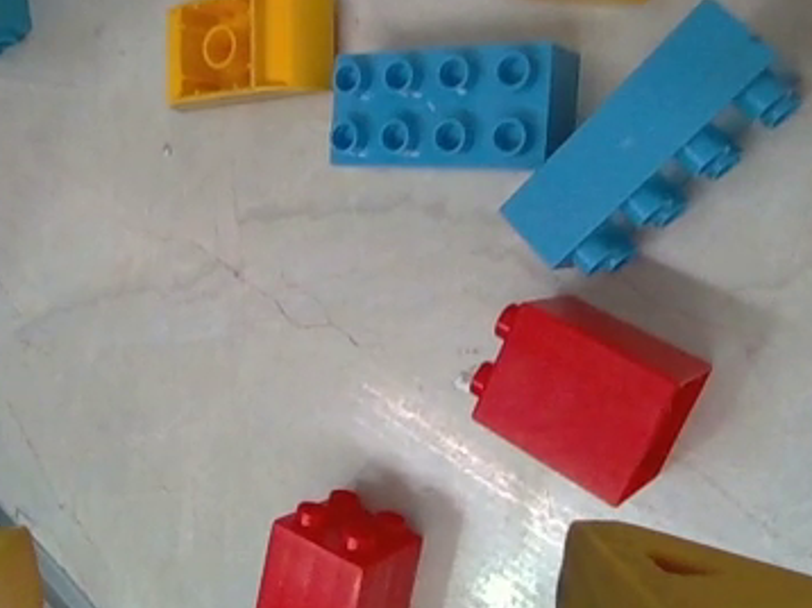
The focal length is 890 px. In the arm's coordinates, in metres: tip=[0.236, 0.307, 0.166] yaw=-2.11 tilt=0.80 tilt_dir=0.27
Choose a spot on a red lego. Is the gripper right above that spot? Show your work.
Red lego: pixel (581, 389)
Where the gripper would land: (633, 426)
Error right in the image ≈ -0.011 m
Error up in the image ≈ 0.007 m
Image right, in the arm's axes = (cos(yaw), sin(yaw)) = (cos(-2.11), sin(-2.11)) = (-0.513, -0.858)
Image up, in the arm's axes = (-sin(yaw), cos(yaw)) = (0.858, -0.513)
Move = error right × image right + error up × image up = -0.011 × (-0.513, -0.858) + 0.007 × (0.858, -0.513) = (0.012, 0.006) m
Target = tip + move = (0.236, 0.307) + (0.012, 0.006) = (0.248, 0.313) m
Length of the move = √(0.012² + 0.006²) = 0.013 m
Lined up (within 0.02 m)? 0.013 < 0.02, so yes
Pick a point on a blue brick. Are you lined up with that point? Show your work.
Blue brick: pixel (663, 132)
Where the gripper would land: (633, 426)
Error right in the image ≈ 0.008 m
Error up in the image ≈ 0.062 m
Image right, in the arm's axes = (cos(yaw), sin(yaw)) = (cos(-2.11), sin(-2.11)) = (-0.513, -0.858)
Image up, in the arm's axes = (-sin(yaw), cos(yaw)) = (0.858, -0.513)
Move = error right × image right + error up × image up = 0.008 × (-0.513, -0.858) + 0.062 × (0.858, -0.513) = (0.049, -0.039) m
Target = tip + move = (0.236, 0.307) + (0.049, -0.039) = (0.285, 0.268) m
Length of the move = √(0.049² + (-0.039)²) = 0.063 m
Lined up (within 0.02 m)? 0.063 ≥ 0.02, so no
